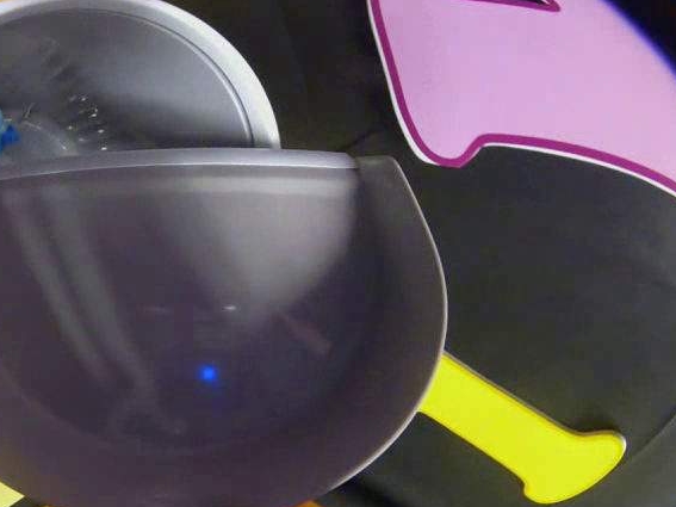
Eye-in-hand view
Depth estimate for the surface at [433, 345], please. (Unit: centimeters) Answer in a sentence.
The z-distance from the camera to the surface at [433, 345] is 13.6 cm.
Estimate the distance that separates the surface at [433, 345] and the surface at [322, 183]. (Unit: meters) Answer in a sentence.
The Euclidean distance from the surface at [433, 345] to the surface at [322, 183] measures 0.091 m.
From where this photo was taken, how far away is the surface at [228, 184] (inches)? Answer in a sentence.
The camera sees the surface at [228, 184] at a depth of 6.1 in.
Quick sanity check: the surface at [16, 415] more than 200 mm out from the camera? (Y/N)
N.
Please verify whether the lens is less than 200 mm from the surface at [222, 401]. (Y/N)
Y.
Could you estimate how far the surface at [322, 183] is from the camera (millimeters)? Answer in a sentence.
The camera is separated from the surface at [322, 183] by 172 mm.
